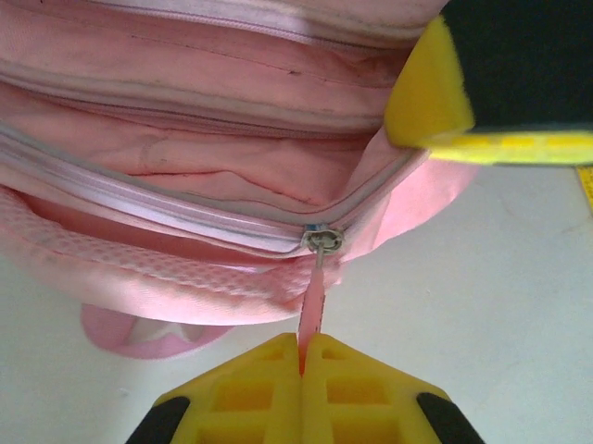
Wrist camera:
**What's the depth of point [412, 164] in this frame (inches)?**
Point [412, 164] sits about 5 inches away.

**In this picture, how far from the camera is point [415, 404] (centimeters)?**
The camera is 6 centimeters from point [415, 404].

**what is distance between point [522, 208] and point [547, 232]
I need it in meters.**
I get 0.02 meters.

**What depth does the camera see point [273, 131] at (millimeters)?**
About 159 millimeters.

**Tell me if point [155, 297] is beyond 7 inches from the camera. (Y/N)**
N

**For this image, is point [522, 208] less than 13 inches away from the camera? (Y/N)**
Y

